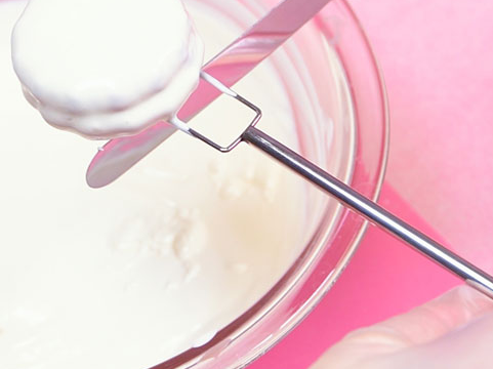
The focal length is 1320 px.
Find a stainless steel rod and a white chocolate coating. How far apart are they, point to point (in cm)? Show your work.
Stainless steel rod: at (377, 214), depth ~ 35.3 cm
White chocolate coating: at (106, 52), depth ~ 34.3 cm
Offset across the image ~ 8.3 cm
Depth offset = 35.3 - 34.3 = 1.0 cm
Straight-line distance = sqrt(offset across the image**2 + depth offset**2) = sqrt(8.3**2 + 1.0**2) = 8.4 cm
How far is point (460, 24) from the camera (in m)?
0.502
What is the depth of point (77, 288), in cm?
40.7
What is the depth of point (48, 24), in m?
0.347
